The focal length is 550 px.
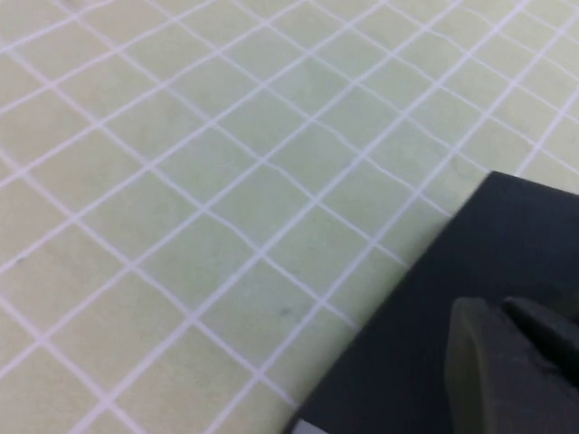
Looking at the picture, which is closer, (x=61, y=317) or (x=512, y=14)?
(x=61, y=317)

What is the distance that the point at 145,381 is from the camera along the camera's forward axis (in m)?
0.226

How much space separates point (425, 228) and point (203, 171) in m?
0.125

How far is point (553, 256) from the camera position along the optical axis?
255 millimetres

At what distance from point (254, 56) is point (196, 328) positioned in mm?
191

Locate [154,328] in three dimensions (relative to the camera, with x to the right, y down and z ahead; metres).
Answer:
(-0.057, 0.043, 0.239)

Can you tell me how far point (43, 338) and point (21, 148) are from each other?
10.7 cm

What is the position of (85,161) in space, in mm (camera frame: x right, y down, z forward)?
(-103, -35, 284)

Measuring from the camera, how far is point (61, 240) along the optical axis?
25.6 cm

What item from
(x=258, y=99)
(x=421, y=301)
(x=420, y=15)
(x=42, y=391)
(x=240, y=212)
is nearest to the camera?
(x=42, y=391)

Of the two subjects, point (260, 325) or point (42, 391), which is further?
point (260, 325)

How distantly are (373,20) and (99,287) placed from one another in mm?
276

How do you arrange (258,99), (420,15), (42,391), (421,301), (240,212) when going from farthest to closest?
(420,15) → (258,99) → (240,212) → (421,301) → (42,391)

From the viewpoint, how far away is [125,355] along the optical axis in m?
0.231

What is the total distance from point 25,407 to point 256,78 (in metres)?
0.224

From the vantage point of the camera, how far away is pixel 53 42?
0.327m

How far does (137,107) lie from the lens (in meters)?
0.311

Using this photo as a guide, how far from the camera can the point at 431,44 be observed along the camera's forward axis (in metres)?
0.397

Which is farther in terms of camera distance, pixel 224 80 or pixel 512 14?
pixel 512 14

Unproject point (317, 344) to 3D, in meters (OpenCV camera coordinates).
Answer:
(0.014, 0.053, 0.249)

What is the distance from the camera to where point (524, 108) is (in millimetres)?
379

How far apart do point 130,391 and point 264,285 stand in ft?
0.250

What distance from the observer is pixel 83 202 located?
0.887ft
